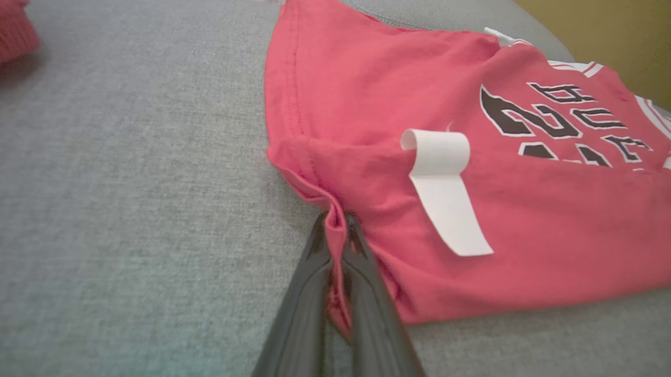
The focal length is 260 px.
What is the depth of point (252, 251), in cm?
8.7
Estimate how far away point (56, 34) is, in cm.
13.3
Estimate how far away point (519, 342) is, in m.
0.089
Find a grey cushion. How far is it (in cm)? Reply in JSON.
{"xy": [131, 184], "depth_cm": 9.1}
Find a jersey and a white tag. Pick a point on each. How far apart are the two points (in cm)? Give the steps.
Jersey: pixel (367, 104), depth ~ 14.2 cm
White tag: pixel (443, 193), depth ~ 10.5 cm
Gap in the image plane ~ 5.7 cm
Depth gap = 14.2 - 10.5 = 3.7 cm
Total distance = sqrt(gap in the image plane**2 + depth gap**2) = sqrt(5.7**2 + 3.7**2) = 6.8 cm
